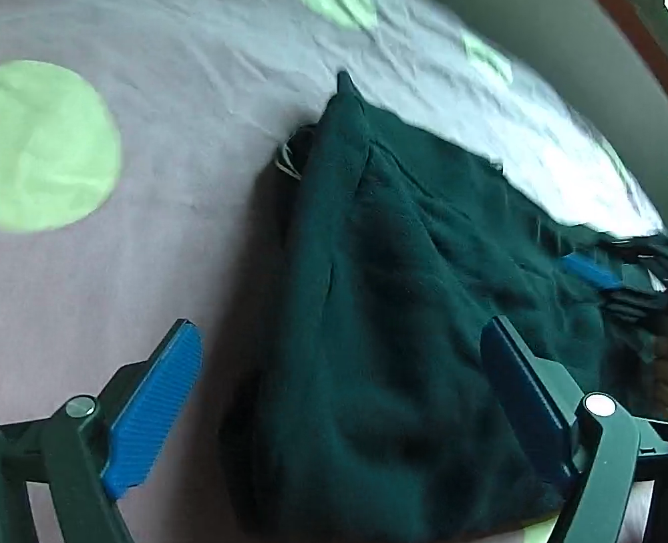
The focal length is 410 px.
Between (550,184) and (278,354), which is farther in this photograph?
(550,184)

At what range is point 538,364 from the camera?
0.089 m

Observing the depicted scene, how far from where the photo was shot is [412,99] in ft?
1.157

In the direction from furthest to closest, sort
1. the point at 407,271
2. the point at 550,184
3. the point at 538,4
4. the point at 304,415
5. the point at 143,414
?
the point at 538,4 > the point at 550,184 > the point at 407,271 > the point at 304,415 > the point at 143,414

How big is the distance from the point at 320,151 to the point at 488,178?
0.566 feet

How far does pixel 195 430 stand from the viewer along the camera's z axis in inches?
5.74

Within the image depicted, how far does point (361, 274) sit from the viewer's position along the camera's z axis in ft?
0.571

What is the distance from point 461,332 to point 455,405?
0.034 metres

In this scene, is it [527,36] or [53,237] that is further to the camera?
[527,36]

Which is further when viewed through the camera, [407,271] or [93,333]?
[407,271]

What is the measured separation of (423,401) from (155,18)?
10.98 inches

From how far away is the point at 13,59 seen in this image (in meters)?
0.149

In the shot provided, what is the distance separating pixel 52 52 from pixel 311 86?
0.609 feet

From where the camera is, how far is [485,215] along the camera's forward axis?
0.284 m

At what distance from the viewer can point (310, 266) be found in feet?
0.506

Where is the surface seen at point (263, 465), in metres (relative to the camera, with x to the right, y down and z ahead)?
(-0.022, 0.062, 0.119)

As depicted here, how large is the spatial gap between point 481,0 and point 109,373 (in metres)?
0.792

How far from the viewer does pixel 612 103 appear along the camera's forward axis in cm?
75.9

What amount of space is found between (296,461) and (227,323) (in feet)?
0.243

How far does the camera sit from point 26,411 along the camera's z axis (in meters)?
0.109

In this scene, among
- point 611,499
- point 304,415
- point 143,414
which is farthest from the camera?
point 304,415

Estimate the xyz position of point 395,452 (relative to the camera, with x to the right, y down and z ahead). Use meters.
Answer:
(0.023, 0.070, 0.145)

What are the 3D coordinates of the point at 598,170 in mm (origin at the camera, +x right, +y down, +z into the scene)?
(486, -170, 624)
